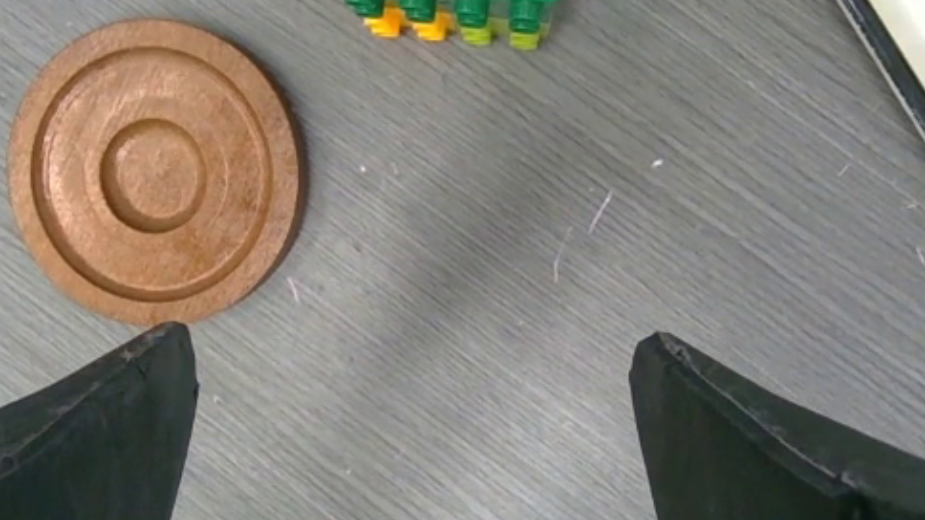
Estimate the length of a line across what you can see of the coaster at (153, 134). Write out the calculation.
Actual size ≈ 10.8 cm
Opposite edges: (10, 180), (300, 163)
Apparent size = √((300 - 10)² + (180 - 163)²) = 290 px
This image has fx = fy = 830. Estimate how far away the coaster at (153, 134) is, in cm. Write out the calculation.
Distance = focal length × actual size / apparent size = 830 × 10.8 / 290 = 30.9 cm
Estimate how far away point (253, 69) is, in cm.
28.6
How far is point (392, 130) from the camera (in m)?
0.296
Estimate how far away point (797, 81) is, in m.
0.281
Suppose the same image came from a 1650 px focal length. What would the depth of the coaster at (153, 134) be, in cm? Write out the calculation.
Distance = focal length × actual size / apparent size = 1650 × 10.8 / 290 = 61.4 cm
